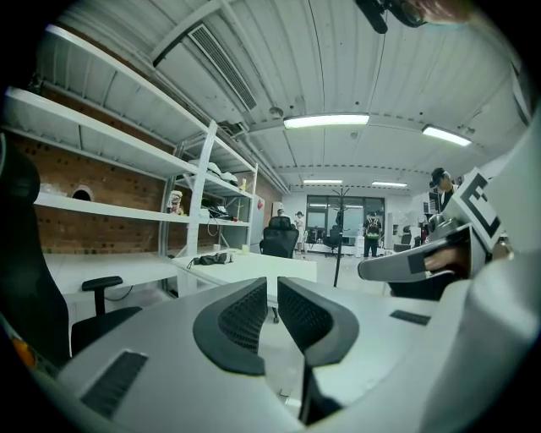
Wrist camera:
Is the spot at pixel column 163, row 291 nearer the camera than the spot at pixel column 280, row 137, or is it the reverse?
spot at pixel column 163, row 291
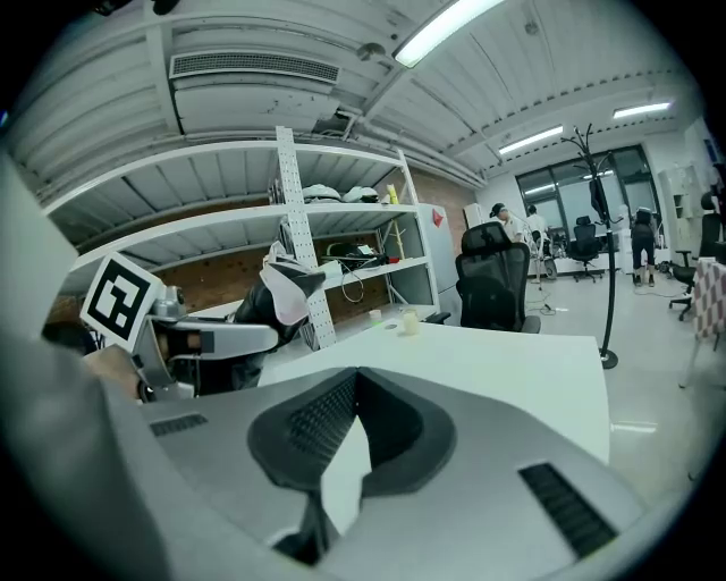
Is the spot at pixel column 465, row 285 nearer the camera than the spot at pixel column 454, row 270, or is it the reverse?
spot at pixel column 465, row 285
